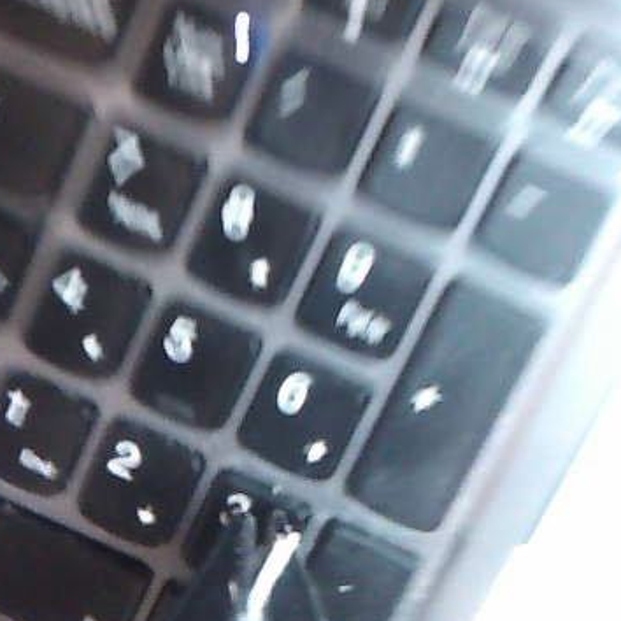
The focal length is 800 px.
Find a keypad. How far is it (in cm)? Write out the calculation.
Location: (93, 304)
Endpoints: (64, 368), (107, 268)
Span in the image = sqrt((107 - 64)^2 + (368 - 268)^2) = 109 px
Real span ≈ 1.5 cm
Distance from the camera = focal length * real span / span in the image = 800 * 1.5 / 109 = 11.0 cm
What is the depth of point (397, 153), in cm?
9.5
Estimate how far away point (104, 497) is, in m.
0.10
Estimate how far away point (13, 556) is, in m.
0.11
